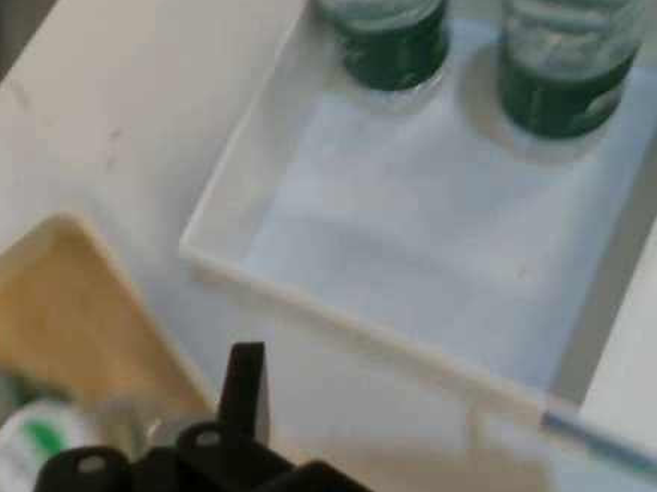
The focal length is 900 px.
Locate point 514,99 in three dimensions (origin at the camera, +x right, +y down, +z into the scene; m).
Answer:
(0.087, -0.069, 0.426)

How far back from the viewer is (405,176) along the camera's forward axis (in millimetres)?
492

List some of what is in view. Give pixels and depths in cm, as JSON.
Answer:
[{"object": "tray", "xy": [75, 316], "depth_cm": 50.4}]

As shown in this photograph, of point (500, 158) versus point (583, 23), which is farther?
point (500, 158)

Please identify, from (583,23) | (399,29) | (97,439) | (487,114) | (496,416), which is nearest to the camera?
(97,439)

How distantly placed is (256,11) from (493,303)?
229mm

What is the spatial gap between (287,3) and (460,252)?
190 mm

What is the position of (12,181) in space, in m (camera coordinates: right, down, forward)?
(-0.191, -0.039, 0.541)

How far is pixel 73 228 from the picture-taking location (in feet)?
1.688

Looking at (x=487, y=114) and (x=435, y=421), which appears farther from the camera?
(x=487, y=114)

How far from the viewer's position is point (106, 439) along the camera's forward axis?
0.995 ft

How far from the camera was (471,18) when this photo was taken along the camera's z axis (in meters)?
0.508

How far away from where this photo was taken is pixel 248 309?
1.604 feet

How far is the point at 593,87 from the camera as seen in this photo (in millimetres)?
393

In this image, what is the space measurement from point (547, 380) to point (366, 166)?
14.8cm

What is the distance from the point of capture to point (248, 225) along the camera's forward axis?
483 millimetres

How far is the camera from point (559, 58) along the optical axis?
1.233 feet

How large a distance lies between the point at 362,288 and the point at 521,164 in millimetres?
107
